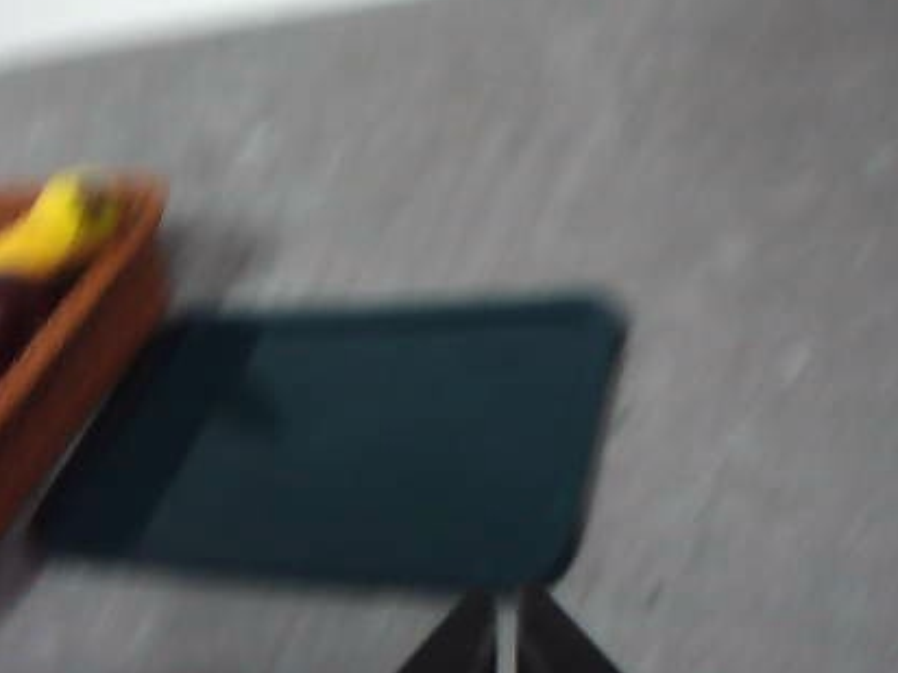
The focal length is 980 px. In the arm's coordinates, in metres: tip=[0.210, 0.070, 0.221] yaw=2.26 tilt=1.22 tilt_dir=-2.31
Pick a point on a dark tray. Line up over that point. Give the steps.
Dark tray: pixel (341, 438)
Spot straight below the gripper: below the picture
Error right in the picture ≈ -0.143 m
Error up in the picture ≈ 0.237 m
Picture right, in the arm's axes = (cos(yaw), sin(yaw)) = (cos(2.26), sin(2.26)) = (-0.636, 0.772)
Picture up, in the arm's axes = (-sin(yaw), cos(yaw)) = (-0.772, -0.636)
Move = error right × picture right + error up × picture up = -0.143 × (-0.636, 0.772) + 0.237 × (-0.772, -0.636) = (-0.092, -0.261) m
New position = tip + move = (0.210, 0.070) + (-0.092, -0.261) = (0.118, -0.191) m
Distance to move = √((-0.092)² + (-0.261)²) = 0.277 m
Lined up already (within 0.02 m)? 0.277 ≥ 0.02, so no
